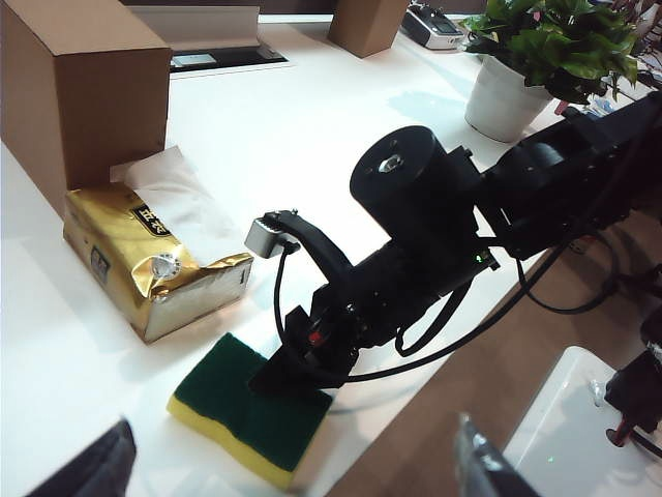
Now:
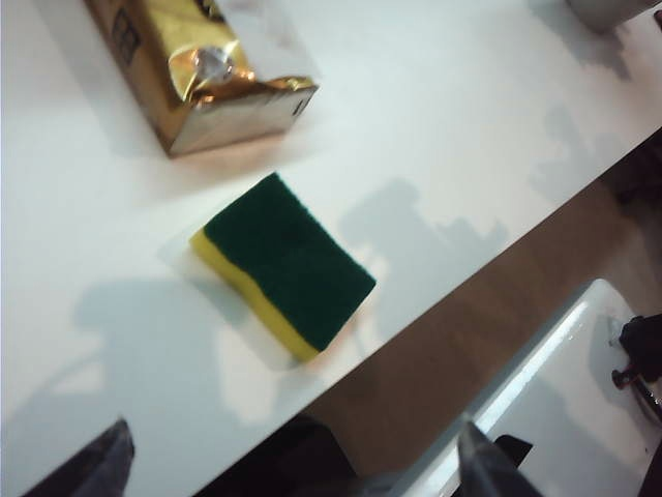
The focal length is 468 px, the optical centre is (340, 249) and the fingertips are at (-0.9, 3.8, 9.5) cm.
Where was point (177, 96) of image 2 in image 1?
[141, 296]
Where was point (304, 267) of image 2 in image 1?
[264, 402]
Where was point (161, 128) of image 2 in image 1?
[135, 323]
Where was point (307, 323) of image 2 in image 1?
[274, 449]
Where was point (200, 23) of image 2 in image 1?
[151, 240]
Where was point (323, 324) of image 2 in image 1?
[289, 446]
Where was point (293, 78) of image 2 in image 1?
[231, 256]
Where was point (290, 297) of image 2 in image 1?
[254, 430]
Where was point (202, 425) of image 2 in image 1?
out of view
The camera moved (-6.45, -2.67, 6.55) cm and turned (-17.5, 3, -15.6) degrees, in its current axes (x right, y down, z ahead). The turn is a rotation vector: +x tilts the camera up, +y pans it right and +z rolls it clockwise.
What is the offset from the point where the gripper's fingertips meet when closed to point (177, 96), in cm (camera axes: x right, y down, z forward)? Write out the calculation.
Match in image 1: (141, 296)
Lens distortion: small
Corrected for the turn = (141, 296) rotated by (17.5, -3, 15.6) degrees = (118, 90)
Parallax in x = 118 - 177 = -59 px
Pixels from centre = 118 - 340 = -222 px
Depth = (focal length * move right - pixels from centre * move ahead) / parallax = (468 * (-6.45) - (-222) * 6.55) / (-59) = (-3018.6 - (-1454.1)) / (-59) = -1564.5 / (-59) = 26.5 cm
Right of the camera = (x - centre x) * depth / focal length = (177 - 340) * 26.5 / 468 = -9.2 cm
Down from the camera = (y - centre y) * depth / focal length = (96 - 249) * 26.5 / 468 = -8.7 cm
Offset = (right, down, depth) - fingertips = (-9.2, -8.7, 26.5) - (-0.9, 3.8, 9.5) = (-8.3, -12.5, 17.0) cm
Between the fingers? no
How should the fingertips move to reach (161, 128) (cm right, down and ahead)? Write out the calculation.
Match in image 1: (135, 323)
Lens distortion: small
Corrected for the turn = (135, 323) rotated by (17.5, -3, 15.6) degrees = (108, 117)
Parallax in x = 108 - 161 = -53 px
Pixels from centre = 108 - 340 = -232 px
Depth = (focal length * move right - pixels from centre * move ahead) / parallax = (468 * (-6.45) - (-232) * 6.55) / (-53) = (-3018.6 - (-1519.6)) / (-53) = -1499 / (-53) = 28.3 cm
Right of the camera = (x - centre x) * depth / focal length = (161 - 340) * 28.3 / 468 = -10.8 cm
Down from the camera = (y - centre y) * depth / focal length = (128 - 249) * 28.3 / 468 = -7.3 cm
Offset = (right, down, depth) - fingertips = (-10.8, -7.3, 28.3) - (-0.9, 3.8, 9.5) = (-9.9, -11.1, 18.8) cm
Between the fingers? no
